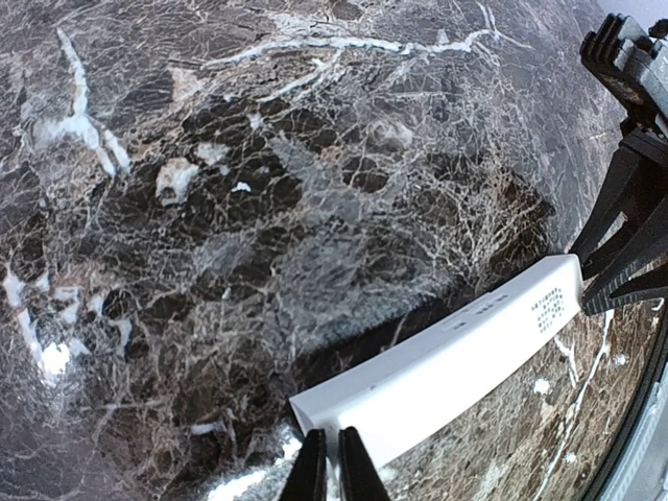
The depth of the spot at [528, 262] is 17.0 cm.
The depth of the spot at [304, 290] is 12.2 cm.
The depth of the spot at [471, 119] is 16.3 cm.
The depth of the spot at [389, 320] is 13.3 cm.
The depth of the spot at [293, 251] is 12.2 cm.
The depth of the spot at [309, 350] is 12.0 cm.
